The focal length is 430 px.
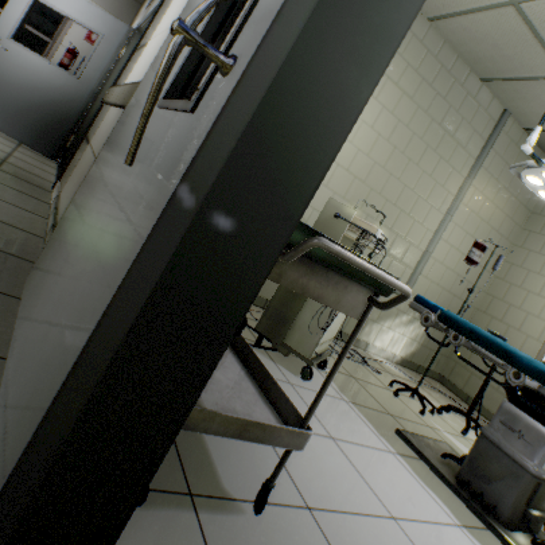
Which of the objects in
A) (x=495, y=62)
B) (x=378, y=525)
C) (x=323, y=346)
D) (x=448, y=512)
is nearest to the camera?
(x=378, y=525)

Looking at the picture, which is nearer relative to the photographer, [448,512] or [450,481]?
[448,512]

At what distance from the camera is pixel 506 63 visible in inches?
153

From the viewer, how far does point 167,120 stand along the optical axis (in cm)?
116

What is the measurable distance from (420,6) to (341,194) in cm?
335

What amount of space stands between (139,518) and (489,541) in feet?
6.10

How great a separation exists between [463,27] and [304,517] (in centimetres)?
413

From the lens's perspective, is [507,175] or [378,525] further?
[507,175]

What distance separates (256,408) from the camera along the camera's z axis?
1.62 meters

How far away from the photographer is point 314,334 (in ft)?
9.72

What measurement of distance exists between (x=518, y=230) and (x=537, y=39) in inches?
113

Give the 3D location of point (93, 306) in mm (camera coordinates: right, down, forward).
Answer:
(-376, 62, 956)

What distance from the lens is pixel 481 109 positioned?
4.59 m

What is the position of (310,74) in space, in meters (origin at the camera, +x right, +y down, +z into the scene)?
(0.08, -0.43, 0.87)

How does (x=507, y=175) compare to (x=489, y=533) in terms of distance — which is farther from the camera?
(x=507, y=175)

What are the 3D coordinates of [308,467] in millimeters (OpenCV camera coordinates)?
(165, 821, 1985)

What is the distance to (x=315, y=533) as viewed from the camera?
160 centimetres

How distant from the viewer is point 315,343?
2.96 metres

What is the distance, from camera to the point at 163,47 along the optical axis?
1.92 metres

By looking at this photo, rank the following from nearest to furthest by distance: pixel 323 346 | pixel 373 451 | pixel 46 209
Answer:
pixel 373 451 → pixel 323 346 → pixel 46 209

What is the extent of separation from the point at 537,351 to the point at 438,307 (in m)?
2.87

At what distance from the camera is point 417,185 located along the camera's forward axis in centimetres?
460

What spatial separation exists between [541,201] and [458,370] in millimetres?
2517
